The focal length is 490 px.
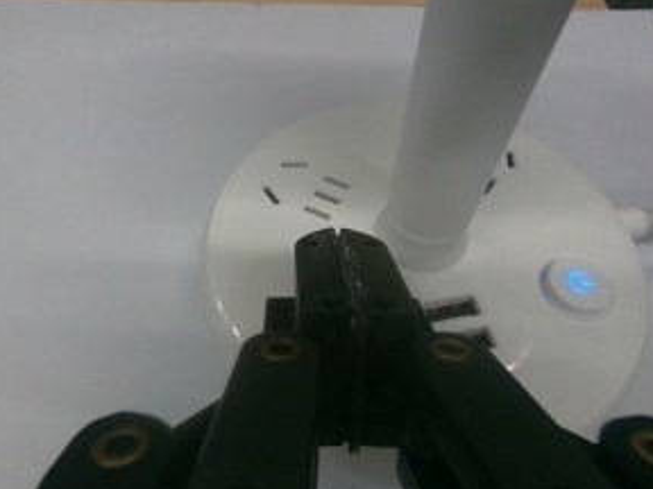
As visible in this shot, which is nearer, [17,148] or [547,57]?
[547,57]

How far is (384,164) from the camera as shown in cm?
15.2

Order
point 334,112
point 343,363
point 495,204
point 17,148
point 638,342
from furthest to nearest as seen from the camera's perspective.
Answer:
1. point 17,148
2. point 334,112
3. point 495,204
4. point 638,342
5. point 343,363

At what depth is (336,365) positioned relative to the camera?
0.078 m

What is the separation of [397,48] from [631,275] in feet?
0.502

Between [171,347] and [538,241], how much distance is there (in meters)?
0.108

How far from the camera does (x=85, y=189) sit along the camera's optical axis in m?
0.177

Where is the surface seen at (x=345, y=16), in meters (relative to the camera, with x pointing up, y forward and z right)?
(0.116, 0.253, 0.009)

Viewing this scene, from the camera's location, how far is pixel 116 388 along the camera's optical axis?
0.446 ft

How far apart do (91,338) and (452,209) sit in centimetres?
11.0

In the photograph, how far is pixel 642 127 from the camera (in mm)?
213

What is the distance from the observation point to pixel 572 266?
0.434 feet

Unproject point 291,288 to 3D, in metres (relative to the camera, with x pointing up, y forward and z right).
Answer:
(-0.011, 0.122, -0.009)

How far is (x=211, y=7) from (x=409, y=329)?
0.763ft

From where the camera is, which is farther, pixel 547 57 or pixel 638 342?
pixel 638 342

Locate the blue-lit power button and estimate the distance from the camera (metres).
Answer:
(581, 281), 0.130 metres

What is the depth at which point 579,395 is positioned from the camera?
0.380ft

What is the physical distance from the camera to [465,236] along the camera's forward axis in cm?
13.0
